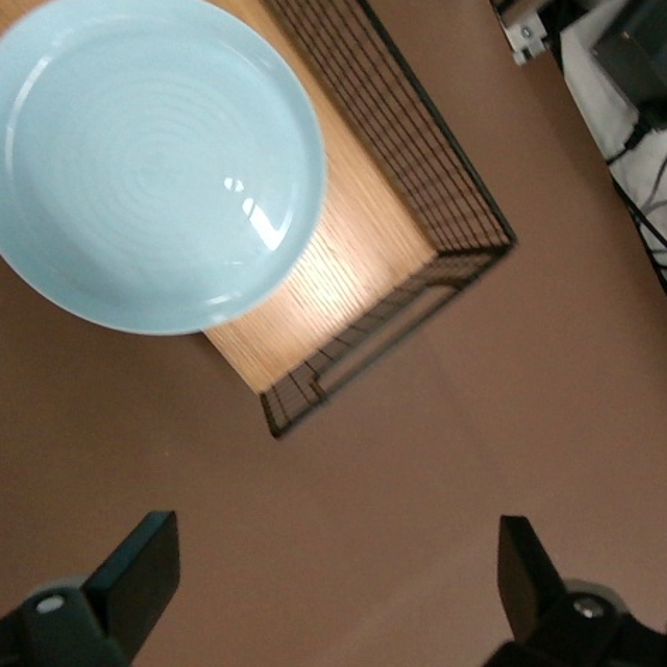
(1) Does the pale blue plate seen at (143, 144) lie closer than 170 mm to the tips of the claw? Format: JSON
Solution: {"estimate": false}
